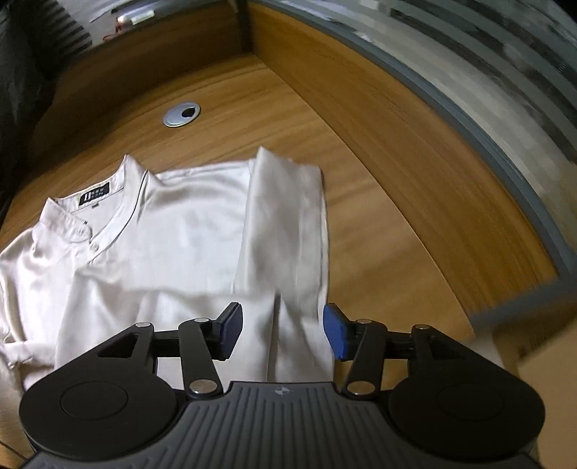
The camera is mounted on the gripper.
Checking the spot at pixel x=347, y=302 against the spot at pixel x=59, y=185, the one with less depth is the spot at pixel x=347, y=302.
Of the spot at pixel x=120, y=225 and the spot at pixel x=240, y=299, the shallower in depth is the spot at pixel x=240, y=299.
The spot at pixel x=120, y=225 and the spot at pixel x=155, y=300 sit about 0.107 m from each other.
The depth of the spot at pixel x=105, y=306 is 0.232 m.
